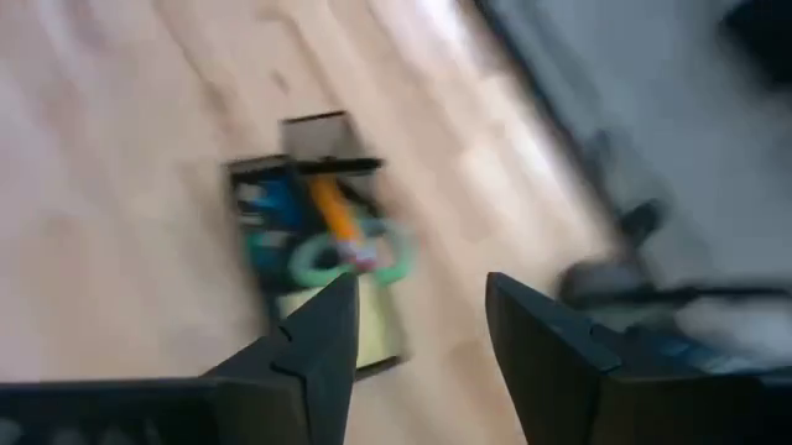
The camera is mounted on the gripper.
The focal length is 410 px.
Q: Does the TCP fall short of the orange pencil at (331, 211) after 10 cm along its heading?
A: Yes.
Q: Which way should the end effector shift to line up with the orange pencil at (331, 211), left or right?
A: Left.
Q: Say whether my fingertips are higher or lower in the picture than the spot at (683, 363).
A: Higher.
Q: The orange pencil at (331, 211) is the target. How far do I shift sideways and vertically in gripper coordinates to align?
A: 5.6 cm left / 3.9 cm down.
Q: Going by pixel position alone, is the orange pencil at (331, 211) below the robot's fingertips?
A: No.
